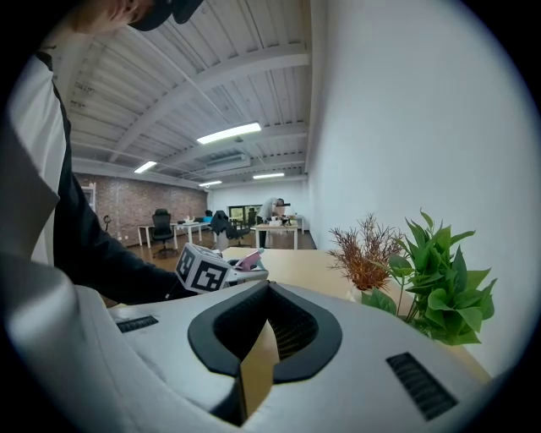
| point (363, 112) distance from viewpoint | 23.1 inches |
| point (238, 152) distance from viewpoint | 165.1 inches |
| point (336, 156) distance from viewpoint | 52.1 inches |
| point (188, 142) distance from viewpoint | 122.9 inches |
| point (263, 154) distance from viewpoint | 178.2 inches |
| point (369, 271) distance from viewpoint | 9.7 inches |
